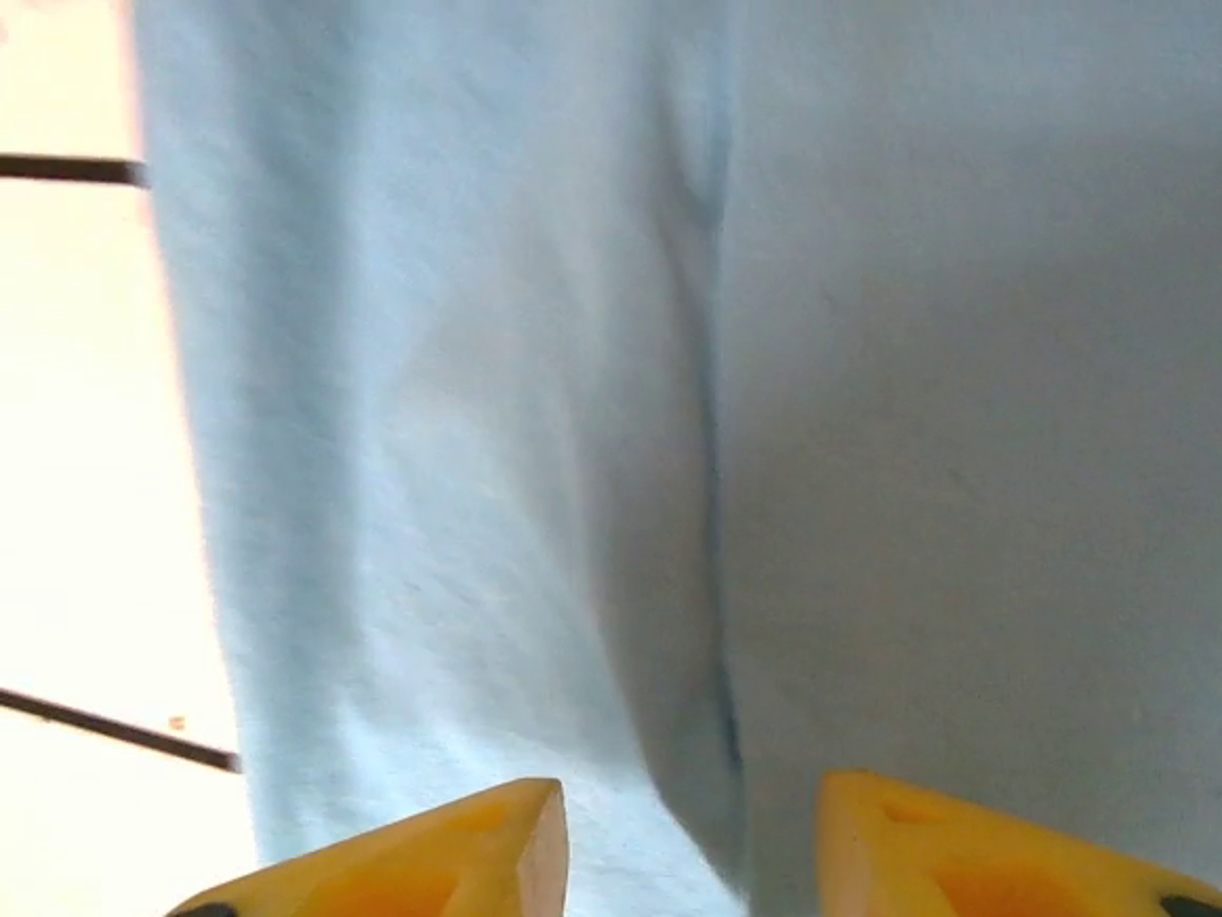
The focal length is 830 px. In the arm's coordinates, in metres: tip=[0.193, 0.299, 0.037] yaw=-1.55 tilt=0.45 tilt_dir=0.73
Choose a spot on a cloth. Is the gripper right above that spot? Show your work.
Cloth: pixel (716, 528)
Spot straight below the gripper: (743, 734)
Error right in the picture: about -0.003 m
Error up in the picture: about 0.030 m
Picture right, in the arm's axes = (cos(yaw), sin(yaw)) = (cos(-1.55), sin(-1.55)) = (0.021, -1.000)
Picture up, in the arm's axes = (-sin(yaw), cos(yaw)) = (1.000, 0.021)
Move = error right * picture right + error up * picture up = -0.003 * (0.021, -1.000) + 0.030 * (1.000, 0.021) = (0.030, 0.004) m
New position = tip + move = (0.193, 0.299) + (0.030, 0.004) = (0.223, 0.303) m
Distance to move = sqrt(0.030^2 + 0.004^2) = 0.030 m
Lined up (within 0.02 m)? 0.030 >= 0.02, so no
